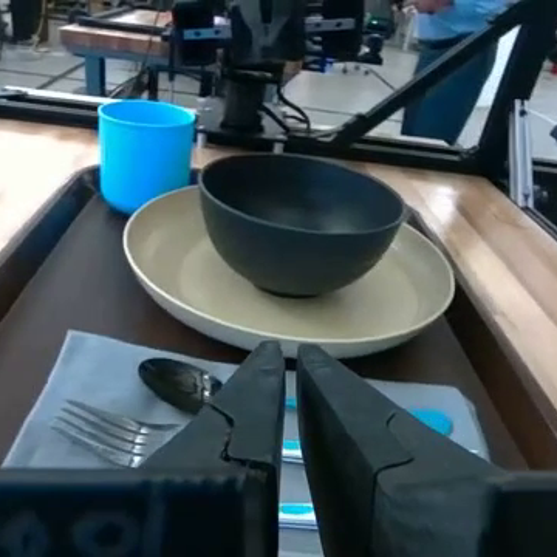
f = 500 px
With respect to the gripper tips, the lateral displacement of the fork seen at <99, 426> is 8.6 centimeters to the left.
Projected onto the approach axis, the distance from the fingertips to the fork seen at <99, 426> comes to 11.6 centimeters.
The approach depth from the fingertips to the spoon seen at <172, 379> is about 14.1 centimeters.
In the left-right direction, the spoon seen at <172, 379> is displaced from the claw by 5.2 centimeters to the left.
To aim directly at the spoon seen at <172, 379>, the end effector must shift, in its own camera frame, down.
